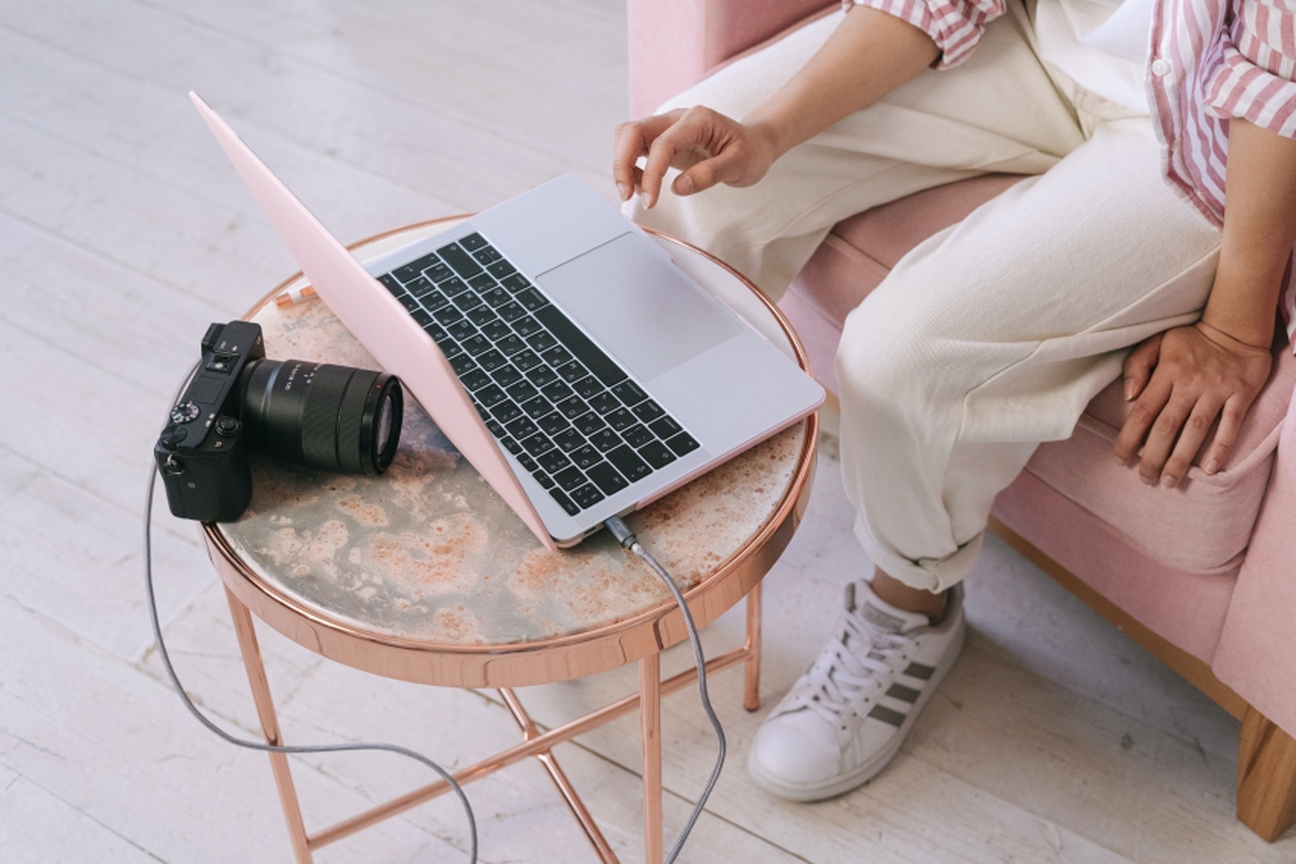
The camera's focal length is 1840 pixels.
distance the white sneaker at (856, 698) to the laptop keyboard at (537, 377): 0.4 metres
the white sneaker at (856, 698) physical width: 0.1 metres
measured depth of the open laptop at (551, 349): 1.2 metres
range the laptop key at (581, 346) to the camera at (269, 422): 0.2 metres
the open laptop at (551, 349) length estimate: 0.4 metres
